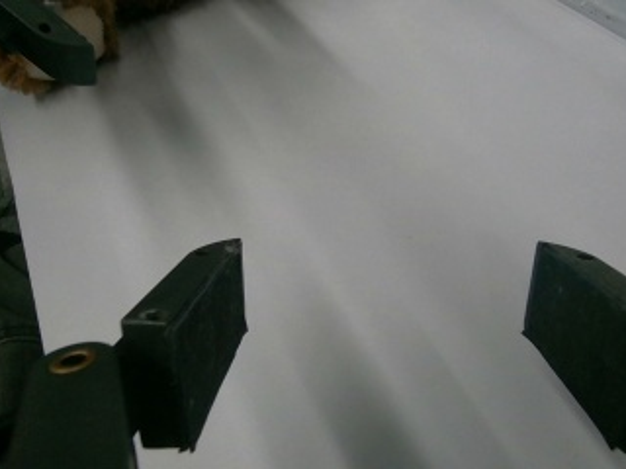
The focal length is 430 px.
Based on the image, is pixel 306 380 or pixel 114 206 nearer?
pixel 306 380

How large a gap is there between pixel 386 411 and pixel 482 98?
14.0 centimetres

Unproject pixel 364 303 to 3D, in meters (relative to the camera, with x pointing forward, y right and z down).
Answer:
(0.149, 0.019, 0.024)

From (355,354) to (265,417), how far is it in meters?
0.035

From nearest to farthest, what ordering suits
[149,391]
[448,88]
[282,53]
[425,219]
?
[149,391] → [425,219] → [448,88] → [282,53]

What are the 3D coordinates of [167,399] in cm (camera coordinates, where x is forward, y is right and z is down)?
(6.9, -2.3, 2.6)

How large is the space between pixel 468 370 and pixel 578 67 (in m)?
0.149

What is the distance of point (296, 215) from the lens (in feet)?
0.576

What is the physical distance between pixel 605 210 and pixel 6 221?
4.780ft

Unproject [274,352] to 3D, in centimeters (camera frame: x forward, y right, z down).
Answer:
(14.7, -1.3, 4.1)

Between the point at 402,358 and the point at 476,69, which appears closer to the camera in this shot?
the point at 402,358

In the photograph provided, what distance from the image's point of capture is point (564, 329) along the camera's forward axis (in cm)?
8.1

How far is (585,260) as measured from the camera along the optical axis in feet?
0.266

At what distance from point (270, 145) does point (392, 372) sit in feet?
0.384

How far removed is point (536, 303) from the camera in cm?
9.2

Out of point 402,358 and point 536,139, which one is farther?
point 536,139

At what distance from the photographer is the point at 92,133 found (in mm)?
233

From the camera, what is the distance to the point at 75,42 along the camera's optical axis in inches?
7.15

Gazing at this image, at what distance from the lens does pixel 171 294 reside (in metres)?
0.075

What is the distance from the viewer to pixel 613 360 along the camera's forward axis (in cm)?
6.8

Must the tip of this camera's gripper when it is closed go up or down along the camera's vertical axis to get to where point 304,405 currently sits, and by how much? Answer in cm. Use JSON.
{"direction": "down", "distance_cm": 4.6}

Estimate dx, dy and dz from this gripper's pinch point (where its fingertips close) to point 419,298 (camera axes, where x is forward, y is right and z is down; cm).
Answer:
(3.4, 2.0, 1.4)

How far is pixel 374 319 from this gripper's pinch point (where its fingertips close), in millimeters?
40

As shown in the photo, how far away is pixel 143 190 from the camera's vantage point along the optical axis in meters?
0.203

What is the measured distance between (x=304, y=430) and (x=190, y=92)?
7.23 inches

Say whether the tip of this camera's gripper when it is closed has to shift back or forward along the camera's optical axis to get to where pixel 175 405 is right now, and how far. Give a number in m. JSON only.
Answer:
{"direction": "back", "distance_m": 0.042}

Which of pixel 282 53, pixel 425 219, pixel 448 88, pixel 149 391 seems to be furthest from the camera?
pixel 282 53
